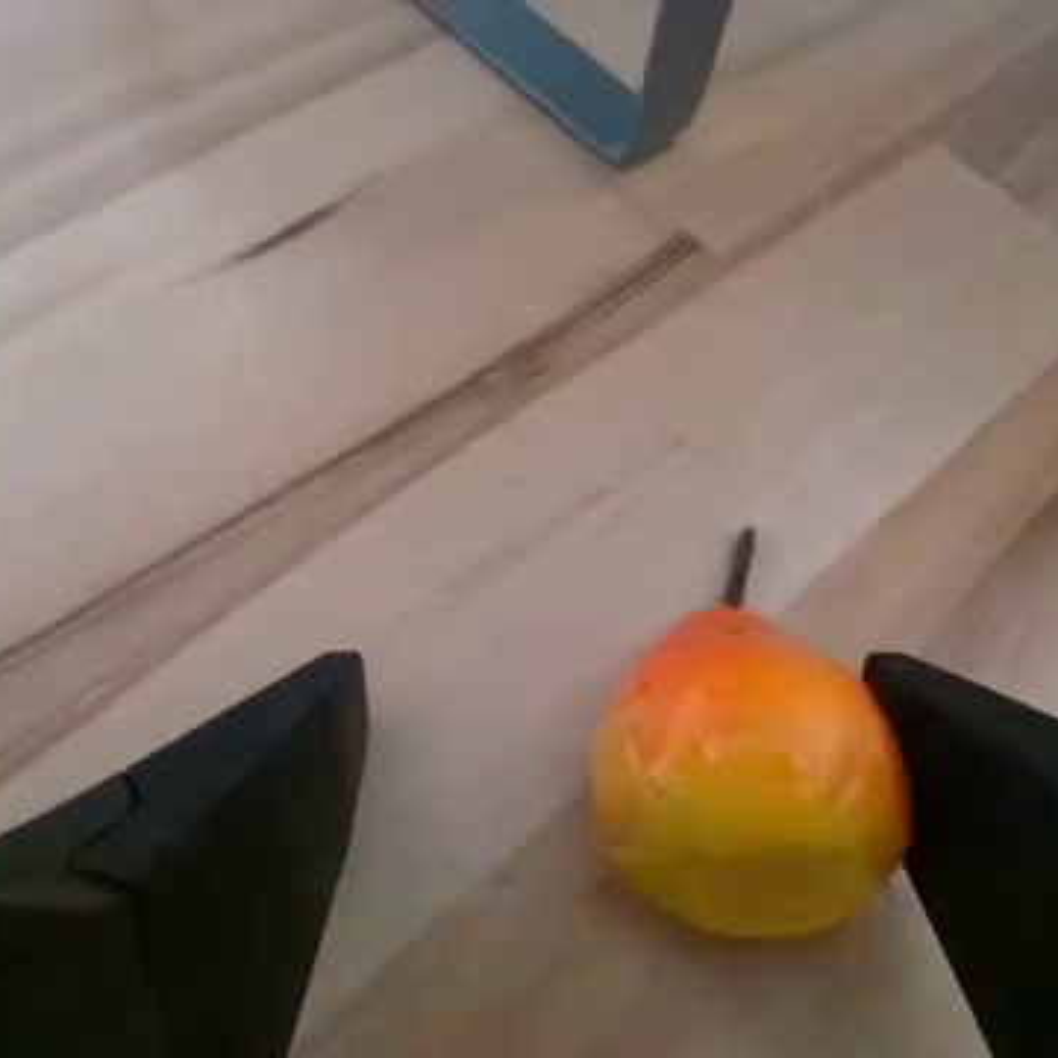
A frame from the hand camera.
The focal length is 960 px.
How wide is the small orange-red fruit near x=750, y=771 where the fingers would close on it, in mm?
Close to 31 mm.

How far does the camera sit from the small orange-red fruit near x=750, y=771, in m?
The small orange-red fruit near x=750, y=771 sits about 0.088 m away.

